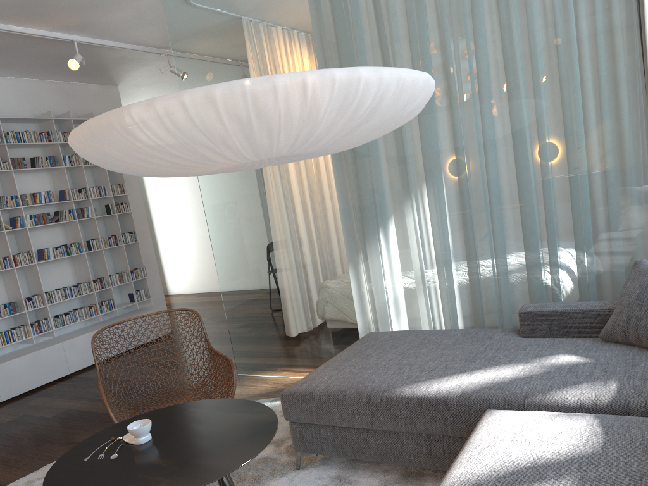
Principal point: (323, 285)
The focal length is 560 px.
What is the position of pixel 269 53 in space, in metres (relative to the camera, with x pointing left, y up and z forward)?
(0.35, 1.47, 3.55)

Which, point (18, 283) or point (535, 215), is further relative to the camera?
point (18, 283)

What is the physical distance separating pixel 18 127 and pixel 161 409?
160 inches

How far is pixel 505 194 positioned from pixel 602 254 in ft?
1.88

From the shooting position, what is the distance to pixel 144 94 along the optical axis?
6.89 meters

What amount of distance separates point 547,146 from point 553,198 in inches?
10.5

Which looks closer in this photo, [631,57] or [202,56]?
[631,57]

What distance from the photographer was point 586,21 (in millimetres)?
2646

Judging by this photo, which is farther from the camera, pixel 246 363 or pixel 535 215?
pixel 246 363

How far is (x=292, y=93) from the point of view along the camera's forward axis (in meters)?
1.65

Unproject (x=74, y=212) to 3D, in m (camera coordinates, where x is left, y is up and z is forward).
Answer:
(2.43, 0.71, 5.46)

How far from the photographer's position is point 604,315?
256 centimetres

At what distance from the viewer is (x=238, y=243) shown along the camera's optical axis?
4047mm

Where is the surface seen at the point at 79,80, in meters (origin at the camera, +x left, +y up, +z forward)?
(2.49, 2.09, 5.71)

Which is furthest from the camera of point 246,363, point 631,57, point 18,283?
point 18,283

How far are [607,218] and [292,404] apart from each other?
1.81 metres

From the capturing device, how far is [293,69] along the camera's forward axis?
350cm

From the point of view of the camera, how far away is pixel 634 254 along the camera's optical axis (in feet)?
9.08

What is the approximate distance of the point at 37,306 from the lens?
16.7ft

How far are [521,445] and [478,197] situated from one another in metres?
1.70

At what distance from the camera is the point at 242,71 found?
369 centimetres

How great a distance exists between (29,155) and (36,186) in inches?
11.8

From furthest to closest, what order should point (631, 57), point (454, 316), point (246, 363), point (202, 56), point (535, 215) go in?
point (246, 363), point (202, 56), point (454, 316), point (535, 215), point (631, 57)
